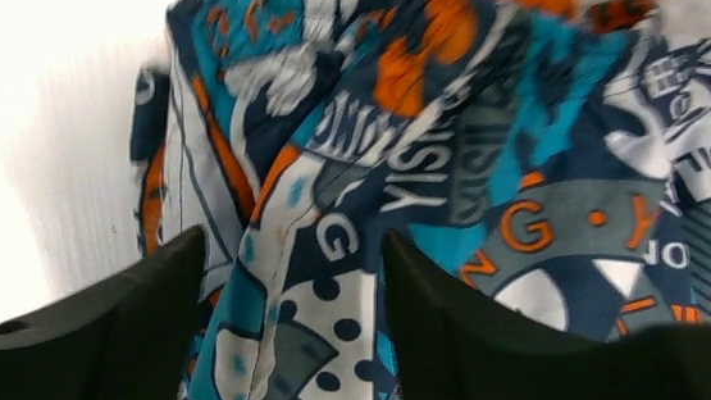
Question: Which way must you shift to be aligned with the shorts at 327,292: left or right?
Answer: Right.

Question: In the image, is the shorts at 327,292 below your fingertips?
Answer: Yes.

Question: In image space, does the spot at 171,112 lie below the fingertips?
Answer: No.

